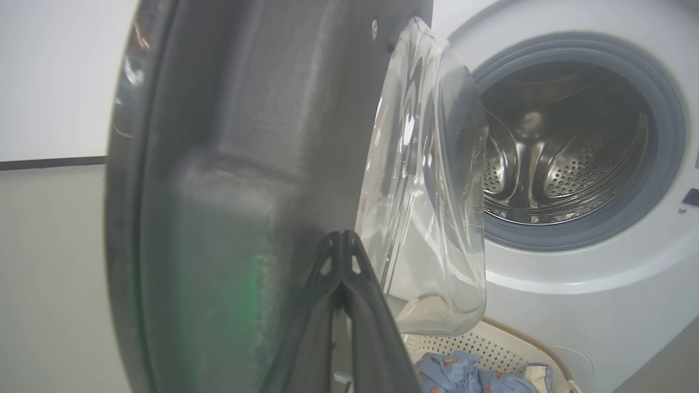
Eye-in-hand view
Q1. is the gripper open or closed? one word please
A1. closed

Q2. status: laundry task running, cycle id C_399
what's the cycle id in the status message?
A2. the cycle id is C_399.

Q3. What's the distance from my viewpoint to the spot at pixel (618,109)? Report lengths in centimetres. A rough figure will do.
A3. 34 centimetres

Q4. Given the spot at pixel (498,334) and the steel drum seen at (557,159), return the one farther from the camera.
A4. The spot at pixel (498,334)

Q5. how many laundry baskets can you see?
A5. there is one laundry basket.

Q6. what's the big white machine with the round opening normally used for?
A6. it's normally used for washing clothes.

